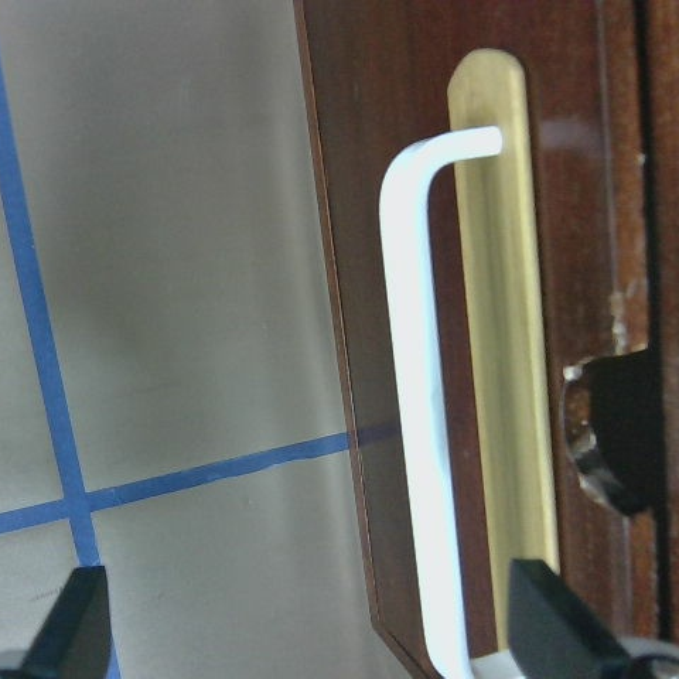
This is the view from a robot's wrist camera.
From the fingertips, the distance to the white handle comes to 0.11 m.
